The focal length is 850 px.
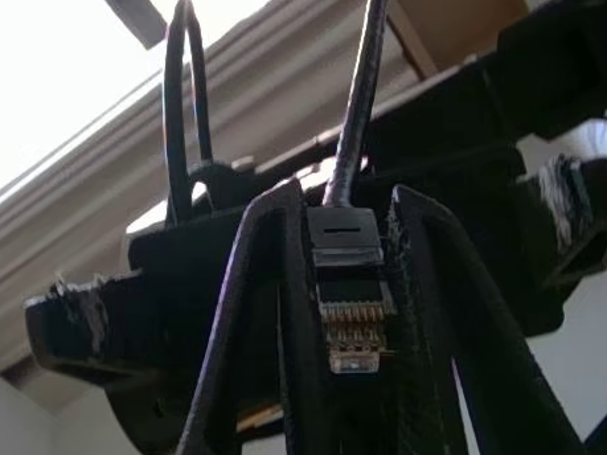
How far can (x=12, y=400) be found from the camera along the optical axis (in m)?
3.447

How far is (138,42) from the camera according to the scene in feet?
10.327

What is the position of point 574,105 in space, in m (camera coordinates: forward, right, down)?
(0.553, 0.174, -0.078)

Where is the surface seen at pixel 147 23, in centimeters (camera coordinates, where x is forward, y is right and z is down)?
(311.8, -57.3, -74.7)

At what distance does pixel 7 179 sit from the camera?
3.140m

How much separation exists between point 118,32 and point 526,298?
3062 millimetres

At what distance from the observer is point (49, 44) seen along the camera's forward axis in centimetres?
308.6

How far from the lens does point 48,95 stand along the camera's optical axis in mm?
3174

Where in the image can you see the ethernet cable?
[377,0]

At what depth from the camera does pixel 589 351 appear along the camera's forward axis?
239.7 cm

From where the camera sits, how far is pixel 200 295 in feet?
0.758

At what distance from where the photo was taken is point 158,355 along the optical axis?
229 mm
